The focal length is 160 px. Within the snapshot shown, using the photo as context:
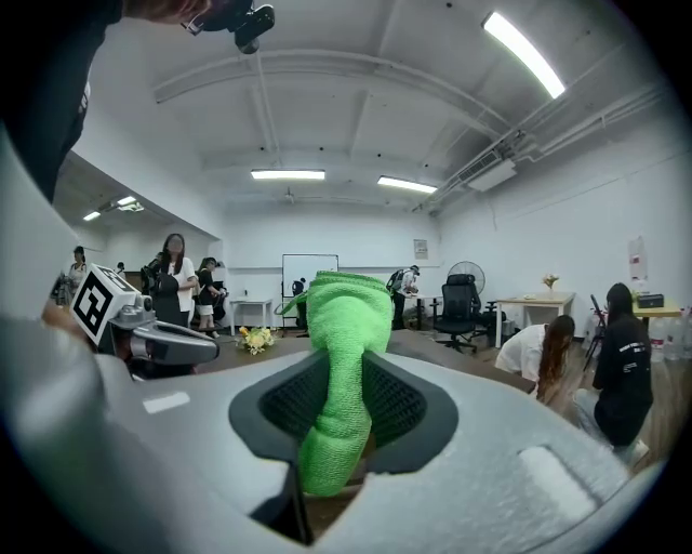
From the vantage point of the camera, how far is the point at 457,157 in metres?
2.411

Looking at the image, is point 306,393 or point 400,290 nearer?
point 306,393

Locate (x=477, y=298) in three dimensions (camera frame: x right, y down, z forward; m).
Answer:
(2.213, 0.478, 2.297)

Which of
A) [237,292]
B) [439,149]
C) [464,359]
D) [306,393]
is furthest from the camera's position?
[237,292]

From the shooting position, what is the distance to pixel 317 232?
3.735 meters

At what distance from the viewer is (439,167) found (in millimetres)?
2752

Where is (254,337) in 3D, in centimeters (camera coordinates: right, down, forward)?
(-43.8, 32.3, 69.2)

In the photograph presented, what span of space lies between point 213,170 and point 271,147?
1.247 m

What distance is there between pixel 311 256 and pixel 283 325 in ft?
5.193

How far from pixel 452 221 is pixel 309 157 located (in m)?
3.672

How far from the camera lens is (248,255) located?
3.407 meters

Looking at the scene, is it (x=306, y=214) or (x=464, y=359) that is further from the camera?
(x=306, y=214)

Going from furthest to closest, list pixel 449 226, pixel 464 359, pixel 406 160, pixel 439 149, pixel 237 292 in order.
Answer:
pixel 449 226
pixel 237 292
pixel 406 160
pixel 439 149
pixel 464 359

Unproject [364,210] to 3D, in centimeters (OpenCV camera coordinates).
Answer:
(48.0, -150.0, 397.6)

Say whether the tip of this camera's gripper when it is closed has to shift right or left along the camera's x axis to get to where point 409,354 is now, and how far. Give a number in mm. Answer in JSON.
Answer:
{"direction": "right", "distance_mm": 196}

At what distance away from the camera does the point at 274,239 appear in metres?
3.546

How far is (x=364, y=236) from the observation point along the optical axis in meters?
3.908

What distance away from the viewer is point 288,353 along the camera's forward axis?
67.2cm

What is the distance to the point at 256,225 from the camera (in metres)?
3.487

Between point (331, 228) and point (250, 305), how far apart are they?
2624 millimetres

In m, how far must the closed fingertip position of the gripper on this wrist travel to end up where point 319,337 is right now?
0.013

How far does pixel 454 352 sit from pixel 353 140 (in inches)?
116.48

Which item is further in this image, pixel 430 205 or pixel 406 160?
pixel 430 205

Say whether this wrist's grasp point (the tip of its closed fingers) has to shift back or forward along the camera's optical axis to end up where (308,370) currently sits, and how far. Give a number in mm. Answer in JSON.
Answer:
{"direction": "back", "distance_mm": 22}

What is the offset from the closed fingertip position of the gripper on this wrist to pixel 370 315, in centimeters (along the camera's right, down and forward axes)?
(2.4, -2.0, 0.7)

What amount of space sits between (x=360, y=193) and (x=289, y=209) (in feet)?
5.653

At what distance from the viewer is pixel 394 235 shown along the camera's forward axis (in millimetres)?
4032
